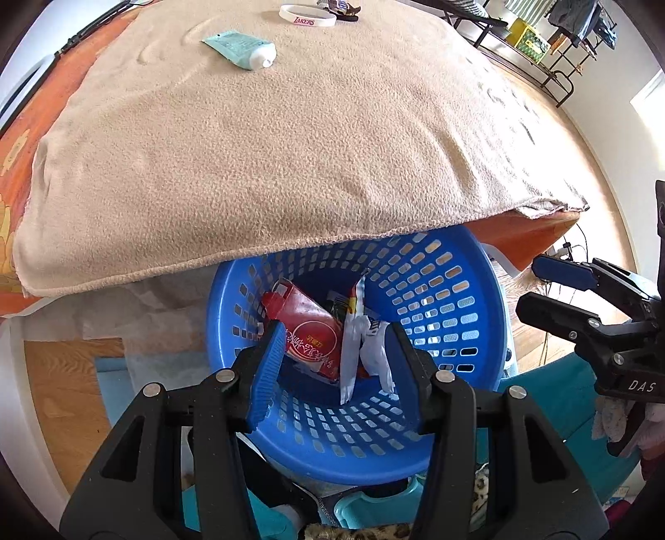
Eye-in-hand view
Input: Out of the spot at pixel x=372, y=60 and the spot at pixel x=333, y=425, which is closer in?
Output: the spot at pixel x=372, y=60
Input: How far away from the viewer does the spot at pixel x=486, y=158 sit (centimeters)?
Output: 17.7 centimeters
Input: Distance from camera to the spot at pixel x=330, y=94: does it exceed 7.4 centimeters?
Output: yes
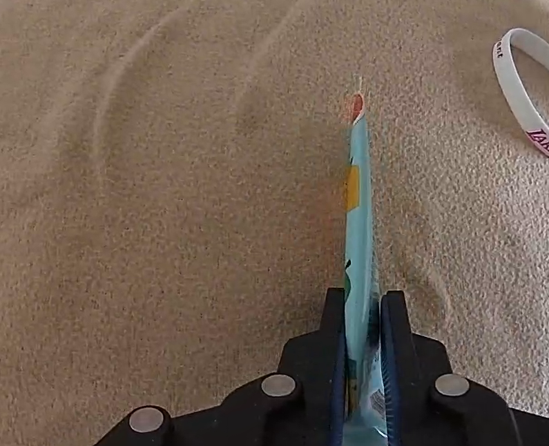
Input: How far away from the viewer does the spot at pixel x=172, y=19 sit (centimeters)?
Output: 14.7 centimeters
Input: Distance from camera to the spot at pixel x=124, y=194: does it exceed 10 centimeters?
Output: yes
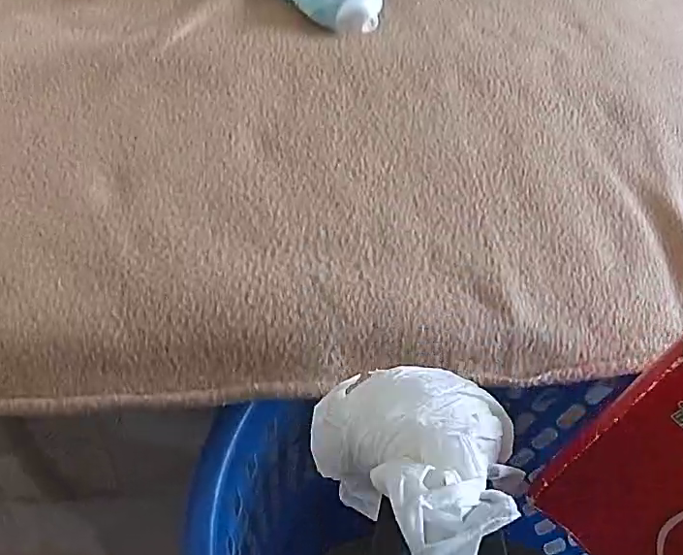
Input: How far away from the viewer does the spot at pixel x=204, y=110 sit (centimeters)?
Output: 20.2 centimeters
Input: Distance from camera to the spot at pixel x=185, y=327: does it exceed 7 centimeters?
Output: yes
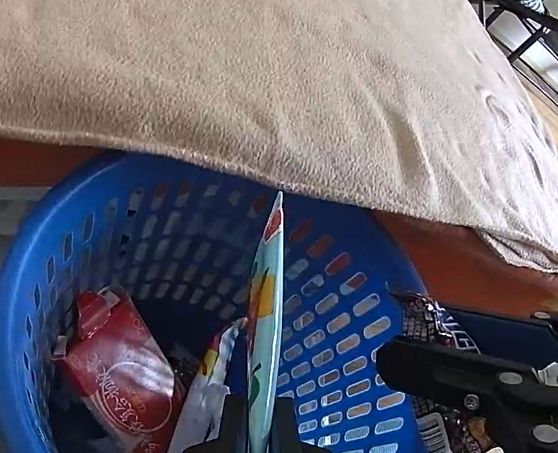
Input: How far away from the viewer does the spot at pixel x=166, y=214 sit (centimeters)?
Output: 29.3 centimeters
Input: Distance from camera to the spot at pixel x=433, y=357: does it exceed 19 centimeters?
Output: no
